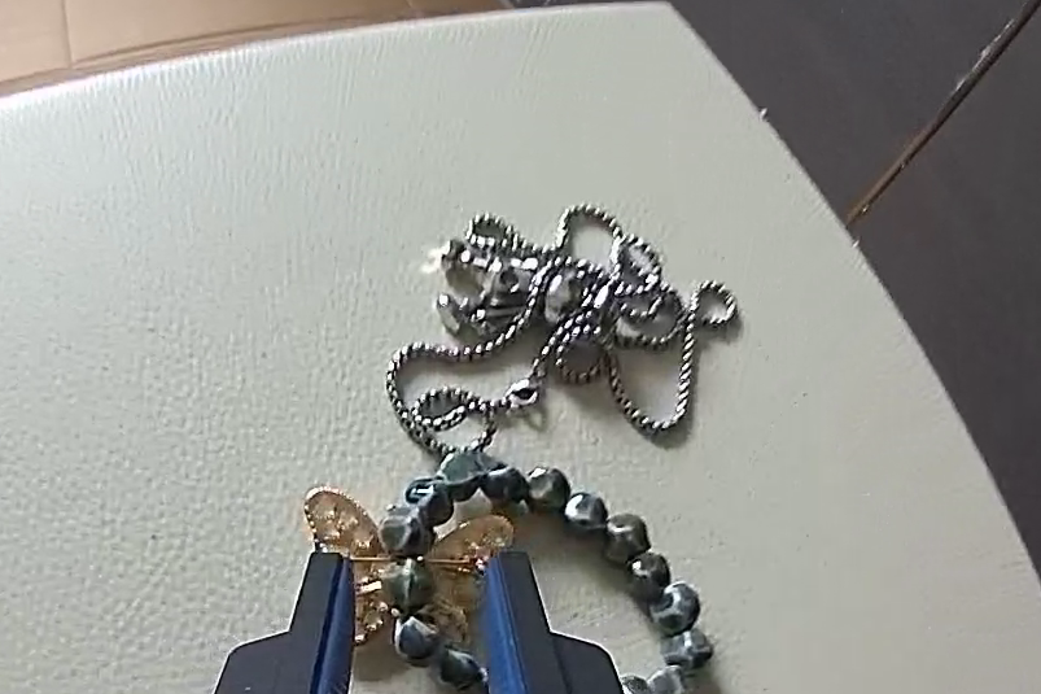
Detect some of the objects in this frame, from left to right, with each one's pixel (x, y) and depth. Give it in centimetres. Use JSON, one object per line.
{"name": "gold butterfly ornament", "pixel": [336, 523], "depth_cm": 15.0}
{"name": "silver chain necklace", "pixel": [504, 288], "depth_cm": 18.0}

